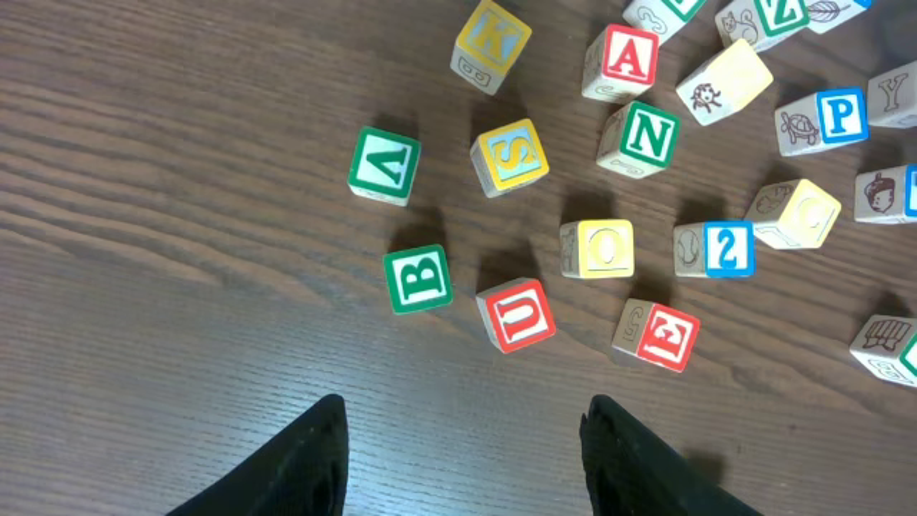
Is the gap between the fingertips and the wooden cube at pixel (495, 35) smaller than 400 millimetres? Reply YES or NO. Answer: YES.
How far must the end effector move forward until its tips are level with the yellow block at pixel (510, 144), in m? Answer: 0.166 metres.
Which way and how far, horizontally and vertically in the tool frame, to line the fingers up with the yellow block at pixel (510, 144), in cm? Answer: 2.5 centimetres right, then 2.1 centimetres up.
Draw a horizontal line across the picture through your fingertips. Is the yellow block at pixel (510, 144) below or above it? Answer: Above.
